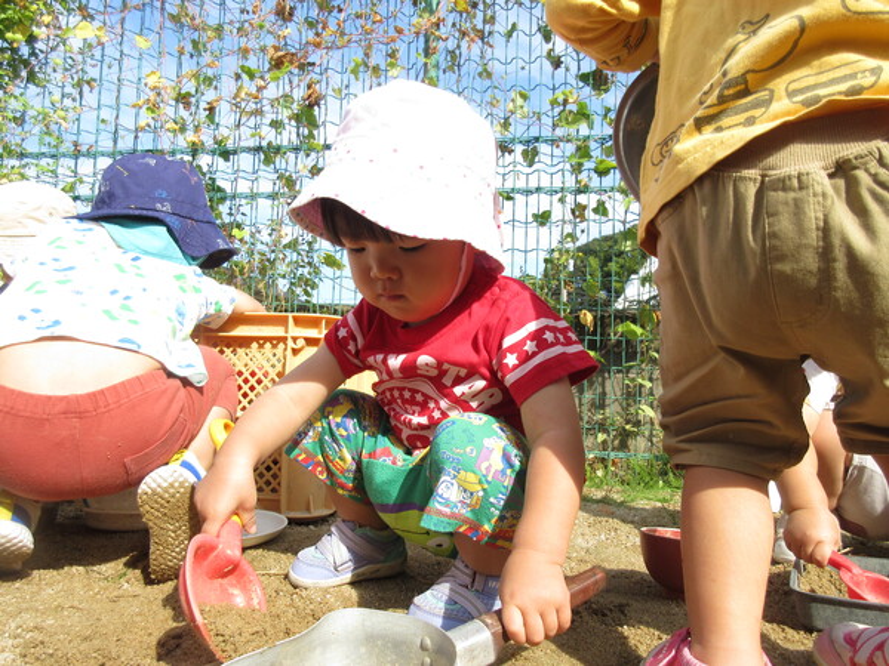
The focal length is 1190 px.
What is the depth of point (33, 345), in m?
1.352
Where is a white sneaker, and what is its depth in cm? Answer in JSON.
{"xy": [169, 514], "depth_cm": 127.4}
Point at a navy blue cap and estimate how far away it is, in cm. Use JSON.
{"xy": [163, 203], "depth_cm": 161.0}
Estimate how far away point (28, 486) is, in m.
1.337
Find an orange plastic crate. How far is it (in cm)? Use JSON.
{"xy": [261, 372], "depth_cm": 166.1}
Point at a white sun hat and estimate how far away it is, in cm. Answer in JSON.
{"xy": [412, 167], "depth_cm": 123.8}
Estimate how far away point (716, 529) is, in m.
0.998
